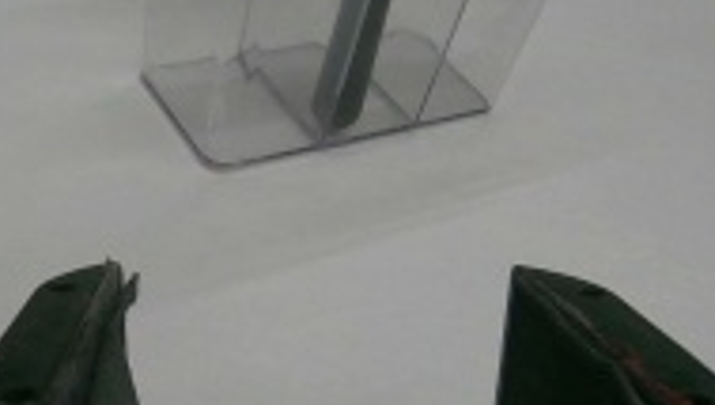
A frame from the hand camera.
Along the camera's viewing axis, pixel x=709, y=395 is 7.6 centimetres out.
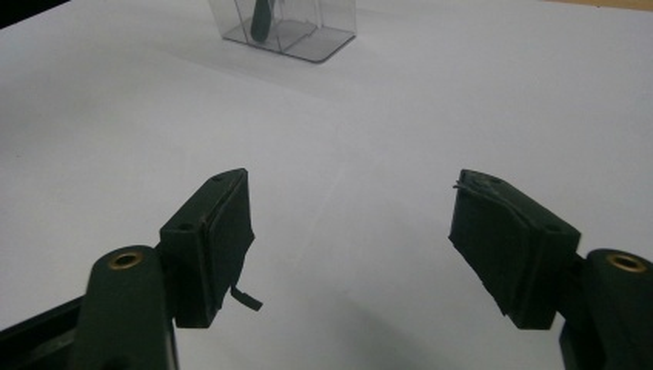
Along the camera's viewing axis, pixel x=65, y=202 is 20.2 centimetres out.
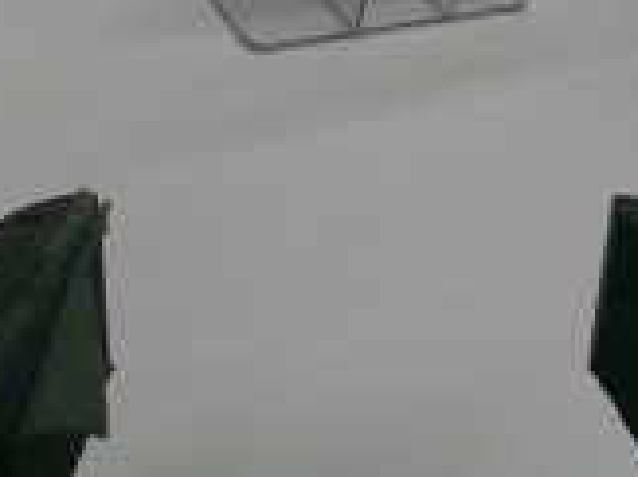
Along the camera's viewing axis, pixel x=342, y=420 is 20.3 centimetres out.
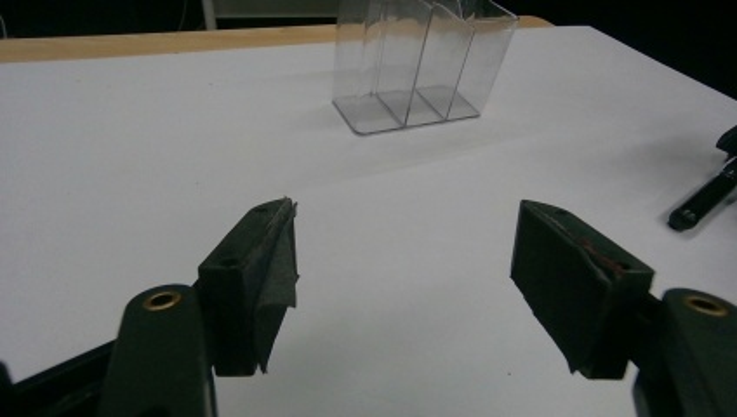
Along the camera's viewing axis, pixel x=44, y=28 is 123.4 centimetres out.
